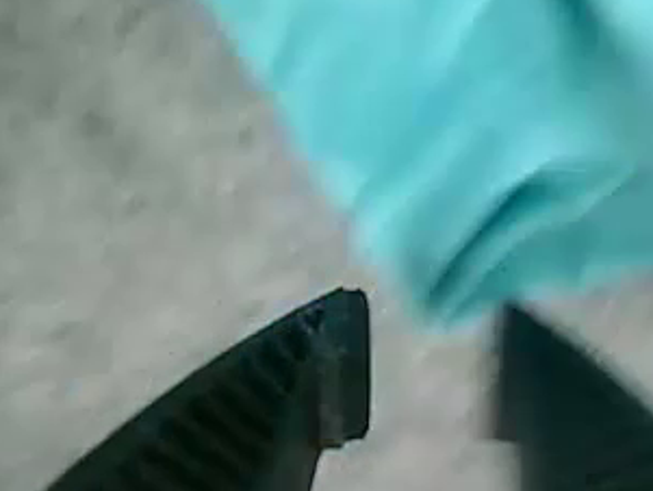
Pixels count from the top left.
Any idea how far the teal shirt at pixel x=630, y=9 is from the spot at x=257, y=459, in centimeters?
9.9 centimeters.
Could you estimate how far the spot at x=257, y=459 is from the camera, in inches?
4.1 inches.
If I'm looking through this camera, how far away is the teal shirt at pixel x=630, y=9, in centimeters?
15.7 centimeters.
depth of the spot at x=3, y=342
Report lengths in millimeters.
212 millimeters.
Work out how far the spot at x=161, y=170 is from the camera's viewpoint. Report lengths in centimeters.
18.7 centimeters.
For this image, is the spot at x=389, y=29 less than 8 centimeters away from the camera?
No.
